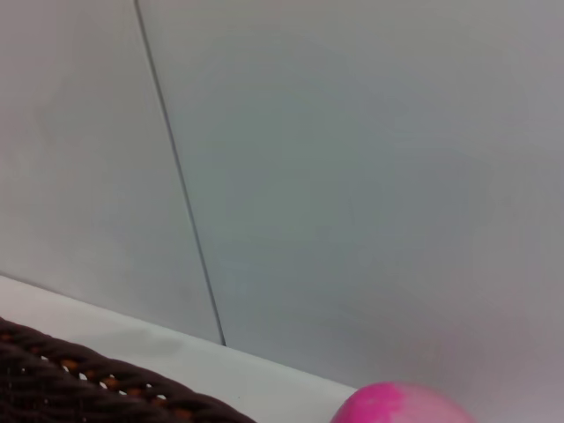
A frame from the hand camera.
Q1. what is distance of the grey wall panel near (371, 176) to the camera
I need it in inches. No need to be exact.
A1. 10 inches.

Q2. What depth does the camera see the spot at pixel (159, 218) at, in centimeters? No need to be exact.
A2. 35 centimeters.

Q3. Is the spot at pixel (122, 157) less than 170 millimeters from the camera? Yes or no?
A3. No.

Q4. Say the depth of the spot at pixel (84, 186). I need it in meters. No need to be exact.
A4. 0.38 meters.

